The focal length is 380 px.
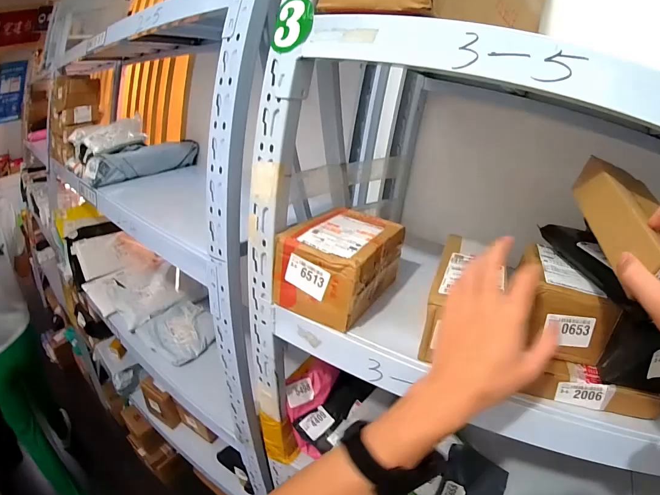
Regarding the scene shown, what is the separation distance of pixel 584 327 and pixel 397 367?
0.719 ft

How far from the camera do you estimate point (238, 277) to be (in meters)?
0.582

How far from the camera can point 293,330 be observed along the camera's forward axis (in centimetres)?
49.9

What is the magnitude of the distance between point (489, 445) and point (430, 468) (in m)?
0.486

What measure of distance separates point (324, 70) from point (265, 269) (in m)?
0.274

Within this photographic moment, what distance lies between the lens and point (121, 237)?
148.9 cm

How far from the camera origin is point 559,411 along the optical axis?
322 millimetres

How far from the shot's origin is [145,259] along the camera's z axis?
4.886ft

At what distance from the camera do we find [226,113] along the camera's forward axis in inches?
18.71

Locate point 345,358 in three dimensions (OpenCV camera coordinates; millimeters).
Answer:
(16, 137, 457)

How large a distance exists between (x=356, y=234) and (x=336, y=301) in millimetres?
96

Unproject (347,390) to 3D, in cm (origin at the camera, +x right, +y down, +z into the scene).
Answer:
(2.1, 25.7, 65.1)

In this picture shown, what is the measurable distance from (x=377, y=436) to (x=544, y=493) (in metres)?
0.553

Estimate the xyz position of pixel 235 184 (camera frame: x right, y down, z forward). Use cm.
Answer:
(-13.7, -8.6, 51.6)

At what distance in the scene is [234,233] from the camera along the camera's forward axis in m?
0.546

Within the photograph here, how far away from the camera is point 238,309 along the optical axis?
59.7cm

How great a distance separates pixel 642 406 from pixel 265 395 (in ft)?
1.839

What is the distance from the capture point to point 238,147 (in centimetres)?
49.9
